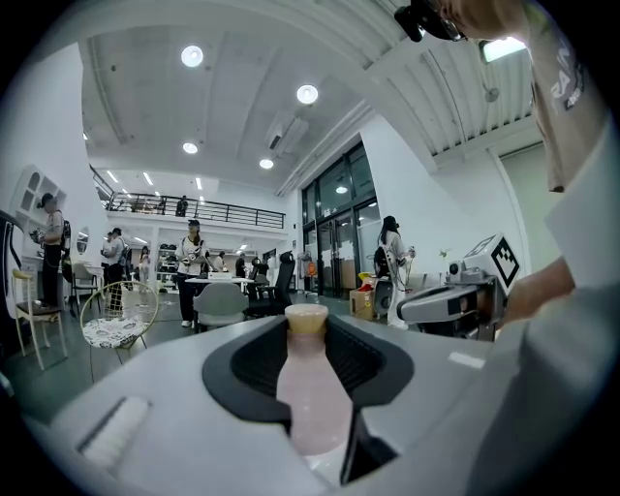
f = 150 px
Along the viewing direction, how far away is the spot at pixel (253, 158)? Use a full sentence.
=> In camera coordinates, the spot at pixel (253, 158) has a depth of 16.6 feet.
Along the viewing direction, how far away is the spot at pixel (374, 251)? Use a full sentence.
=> Seen from the camera, the spot at pixel (374, 251) lies at a depth of 11.2 feet.
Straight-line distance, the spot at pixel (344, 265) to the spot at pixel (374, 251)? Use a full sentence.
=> The spot at pixel (374, 251) lies at a distance from the spot at pixel (344, 265) of about 3.4 feet.
